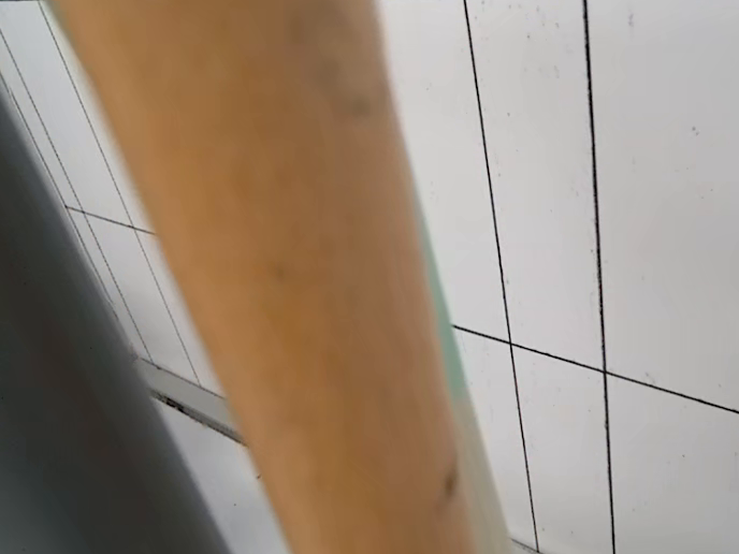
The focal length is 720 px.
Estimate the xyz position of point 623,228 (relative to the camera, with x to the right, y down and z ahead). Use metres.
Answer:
(0.102, -0.018, 0.277)

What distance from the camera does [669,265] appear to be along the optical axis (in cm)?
27.0

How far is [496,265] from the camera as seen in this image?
0.337 meters

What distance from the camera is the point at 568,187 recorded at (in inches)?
11.28

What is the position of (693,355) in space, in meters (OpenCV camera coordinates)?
(0.134, 0.031, 0.281)

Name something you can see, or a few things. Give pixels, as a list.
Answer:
- wooden handle (241, 113)

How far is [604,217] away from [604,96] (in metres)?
0.047

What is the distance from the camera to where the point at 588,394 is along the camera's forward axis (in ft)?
1.095

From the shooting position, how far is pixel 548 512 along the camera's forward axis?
398 millimetres

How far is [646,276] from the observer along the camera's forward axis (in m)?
0.280

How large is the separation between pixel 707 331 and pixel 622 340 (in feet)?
0.133

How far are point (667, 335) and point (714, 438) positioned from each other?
1.98 inches

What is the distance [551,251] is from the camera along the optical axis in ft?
1.015

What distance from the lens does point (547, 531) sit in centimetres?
40.7

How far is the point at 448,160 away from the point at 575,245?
68mm
